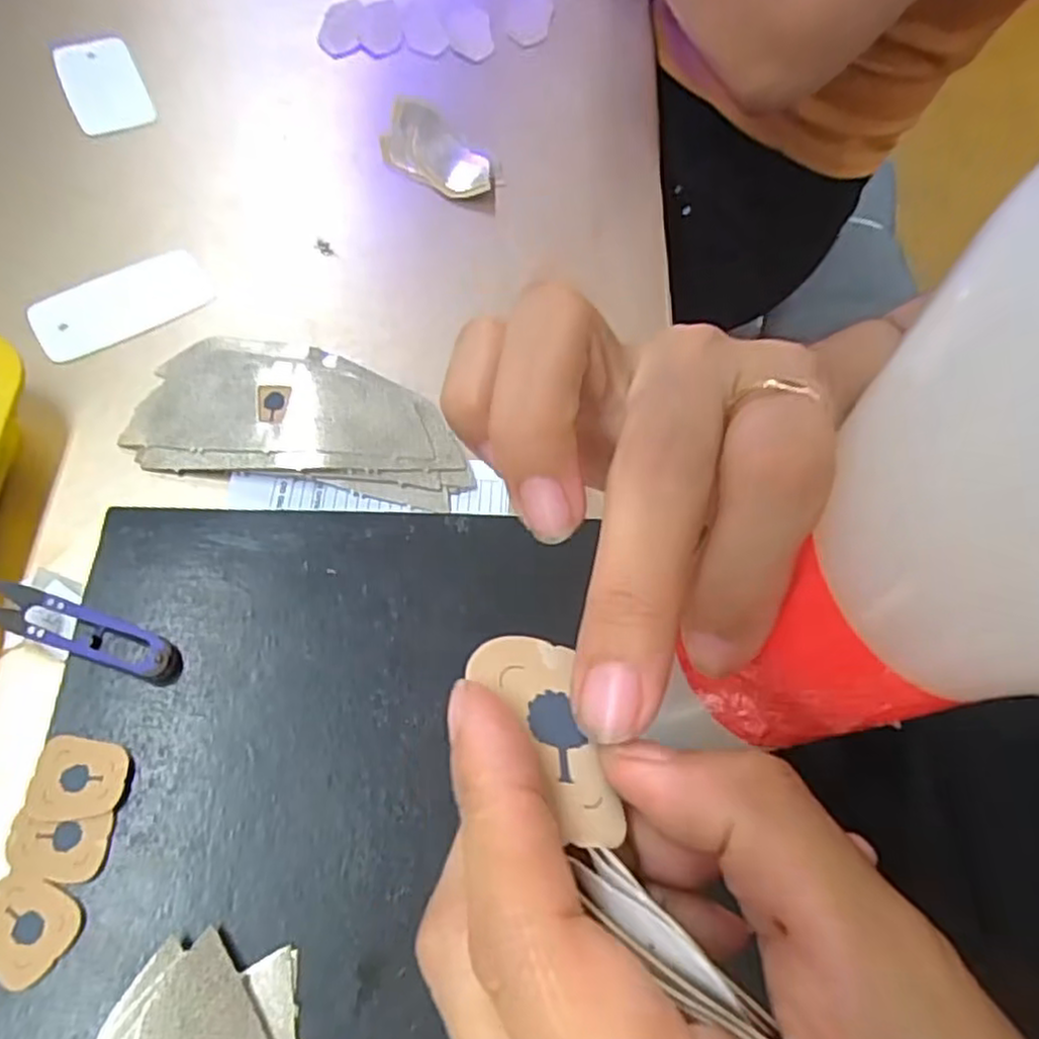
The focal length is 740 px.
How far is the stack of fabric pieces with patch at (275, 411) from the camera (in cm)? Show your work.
Edges: (121, 434), (475, 482)
True size ≈ 19.8 cm
Apparent size = √((475 - 121)² + (482 - 434)²) = 357 px
Distance = focal length × true size / apparent size = 740 × 19.8 / 357 = 41.0 cm
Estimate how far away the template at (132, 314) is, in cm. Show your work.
Edges: (36, 339), (206, 273)
True size ≈ 11.2 cm
Apparent size = √((206 - 36)² + (339 - 273)²) = 182 px
Distance = focal length × true size / apparent size = 740 × 11.2 / 182 = 45.5 cm
